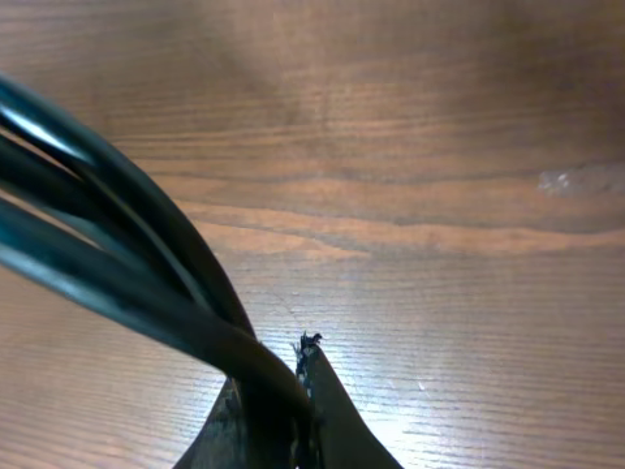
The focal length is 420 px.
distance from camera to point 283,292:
29 cm.
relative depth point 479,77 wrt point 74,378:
-5 cm.
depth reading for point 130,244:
7 cm.
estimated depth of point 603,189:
25 cm.
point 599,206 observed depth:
25 cm.
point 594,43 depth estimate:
26 cm.
